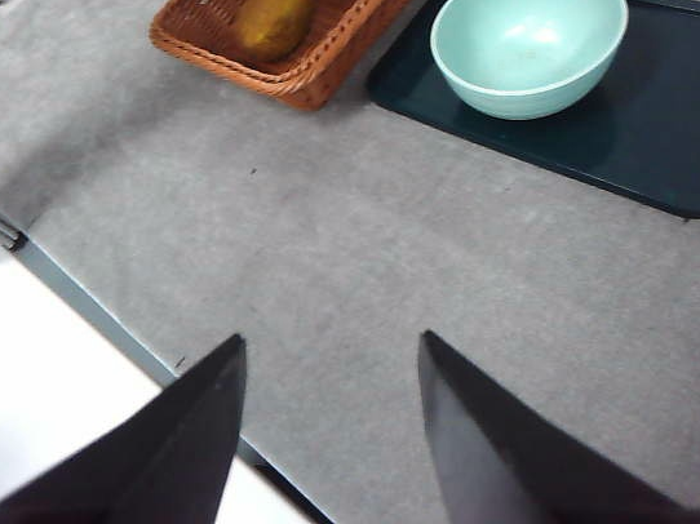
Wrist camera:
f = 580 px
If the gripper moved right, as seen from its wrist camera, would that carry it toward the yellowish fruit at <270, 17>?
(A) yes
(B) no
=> B
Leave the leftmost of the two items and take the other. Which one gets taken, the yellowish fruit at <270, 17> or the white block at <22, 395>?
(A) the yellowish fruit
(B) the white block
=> A
